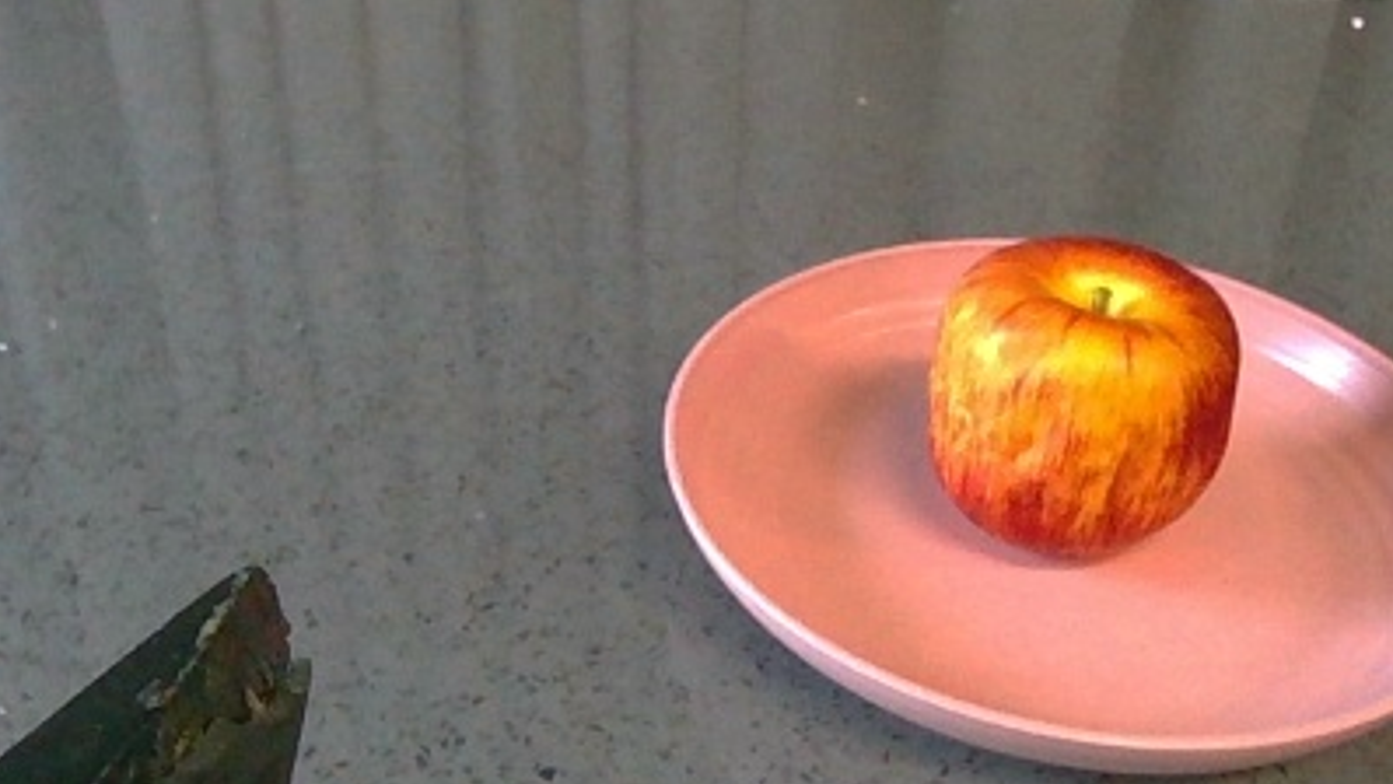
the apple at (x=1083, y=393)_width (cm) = 6.5
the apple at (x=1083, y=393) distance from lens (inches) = 11.4
